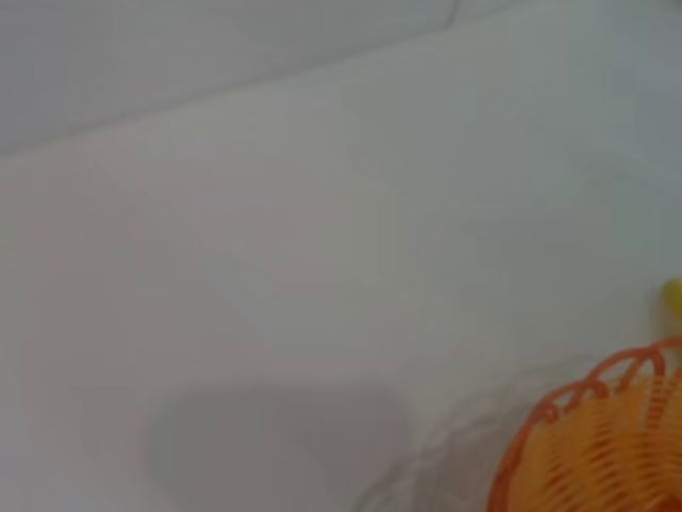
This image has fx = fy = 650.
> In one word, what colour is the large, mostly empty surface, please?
White
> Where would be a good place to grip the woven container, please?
Gently, by its rim.
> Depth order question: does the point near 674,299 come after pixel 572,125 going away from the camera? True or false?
false
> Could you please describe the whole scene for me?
The photo shows a mostly bare, pale surface with soft shadows on it. Part of an orange woven basket with a looped rim is in the lower right corner, and a bit of something yellow shows at the right edge. A thin dark line crosses the top of the view, where the pale surface meets another pale area.
